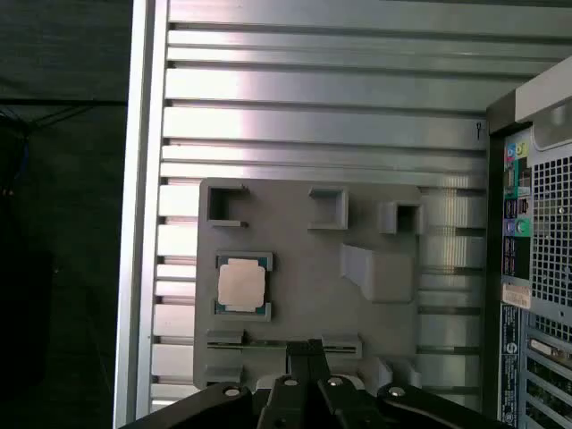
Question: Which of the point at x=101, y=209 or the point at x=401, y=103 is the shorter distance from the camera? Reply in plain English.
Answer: That would be the point at x=401, y=103.

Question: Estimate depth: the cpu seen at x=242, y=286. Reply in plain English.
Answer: Estimated at 332 mm.

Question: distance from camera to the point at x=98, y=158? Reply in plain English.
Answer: The camera is 1214 mm from the point at x=98, y=158.

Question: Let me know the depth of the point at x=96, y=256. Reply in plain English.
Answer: It's 1196 mm away.

